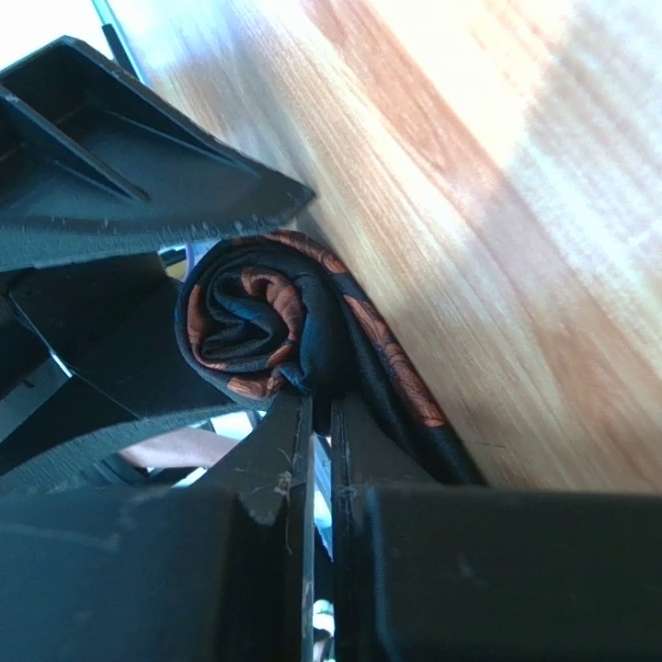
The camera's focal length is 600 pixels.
the fabric @ (279, 323) distance along gripper axis	0.8 cm
